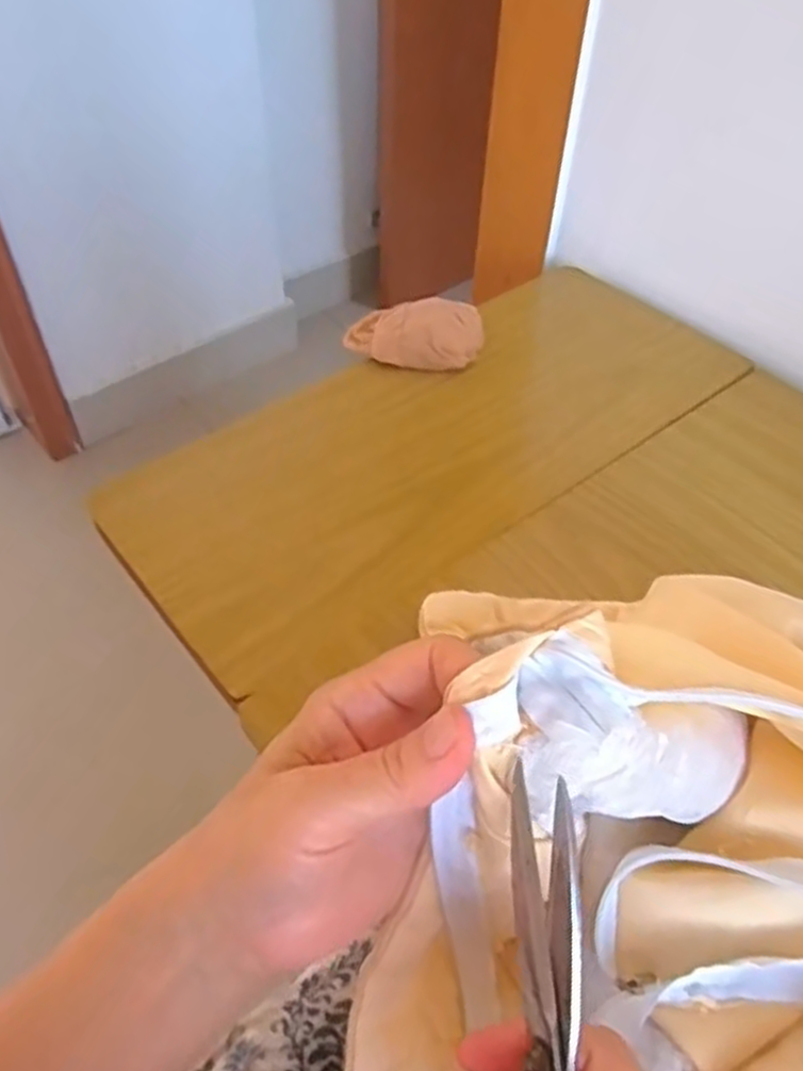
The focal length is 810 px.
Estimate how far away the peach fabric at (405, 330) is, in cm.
56.6
